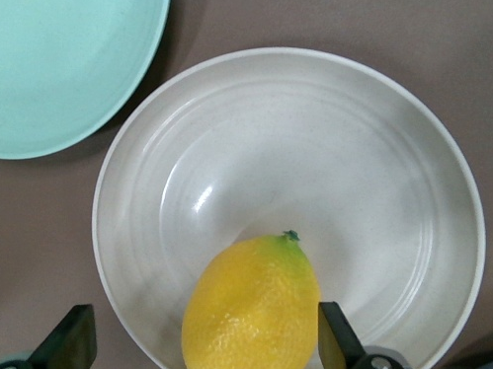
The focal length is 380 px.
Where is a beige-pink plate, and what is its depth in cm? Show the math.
Position in the image: (308, 129)
Edge pixels: (93, 243), (478, 193)
Span in pixels = sqrt((478 - 93)**2 + (243 - 193)**2) = 388 px
Real span ~ 19.0 cm
Distance from the camera = focal length * real span / span in pixels = 380 * 19.0 / 388 = 18.6 cm
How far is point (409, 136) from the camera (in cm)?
17.8
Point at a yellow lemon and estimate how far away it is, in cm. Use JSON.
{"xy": [253, 316], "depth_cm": 15.8}
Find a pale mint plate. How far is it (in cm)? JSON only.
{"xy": [22, 30], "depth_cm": 22.0}
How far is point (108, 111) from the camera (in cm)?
19.2
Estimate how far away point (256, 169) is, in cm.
20.3
